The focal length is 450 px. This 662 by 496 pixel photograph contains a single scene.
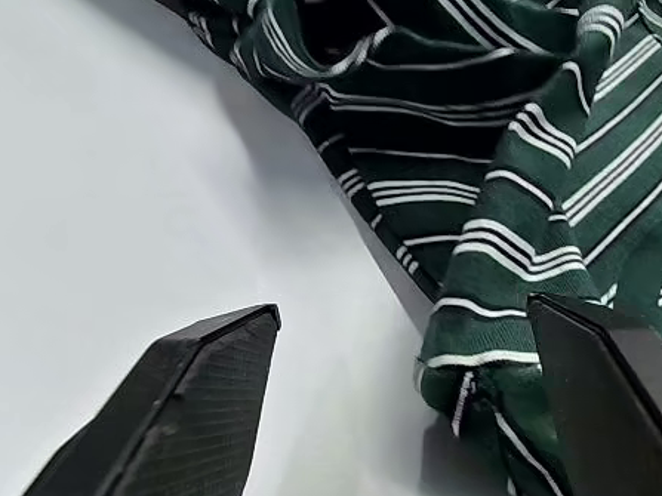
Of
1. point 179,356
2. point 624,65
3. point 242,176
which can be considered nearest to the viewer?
point 179,356

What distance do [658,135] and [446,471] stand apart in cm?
19.0

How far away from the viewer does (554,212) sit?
0.483ft

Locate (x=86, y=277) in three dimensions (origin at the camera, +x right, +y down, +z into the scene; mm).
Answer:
(-71, 9, 138)

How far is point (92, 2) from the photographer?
196mm

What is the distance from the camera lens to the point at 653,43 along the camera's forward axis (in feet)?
0.814

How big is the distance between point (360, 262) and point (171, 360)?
0.098 metres

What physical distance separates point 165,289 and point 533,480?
0.397ft

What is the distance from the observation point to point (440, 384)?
120 mm

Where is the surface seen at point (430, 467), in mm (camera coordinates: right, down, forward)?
(29, 64, 123)

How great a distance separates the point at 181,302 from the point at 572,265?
0.127 meters

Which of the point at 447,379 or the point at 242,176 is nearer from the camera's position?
the point at 447,379

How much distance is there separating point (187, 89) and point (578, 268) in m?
0.157

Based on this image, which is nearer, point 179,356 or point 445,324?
point 179,356

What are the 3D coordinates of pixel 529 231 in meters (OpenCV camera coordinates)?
(0.061, -0.005, 0.134)

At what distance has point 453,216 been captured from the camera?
0.530 ft

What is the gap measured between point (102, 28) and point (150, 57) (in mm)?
21

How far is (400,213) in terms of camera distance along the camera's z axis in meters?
0.165

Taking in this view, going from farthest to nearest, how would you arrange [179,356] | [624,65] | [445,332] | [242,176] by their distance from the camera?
[624,65] → [242,176] → [445,332] → [179,356]

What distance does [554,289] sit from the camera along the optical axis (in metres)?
0.137

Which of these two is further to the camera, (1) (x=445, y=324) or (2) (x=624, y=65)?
(2) (x=624, y=65)

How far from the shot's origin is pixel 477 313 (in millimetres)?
121

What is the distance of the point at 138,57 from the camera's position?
0.611 feet
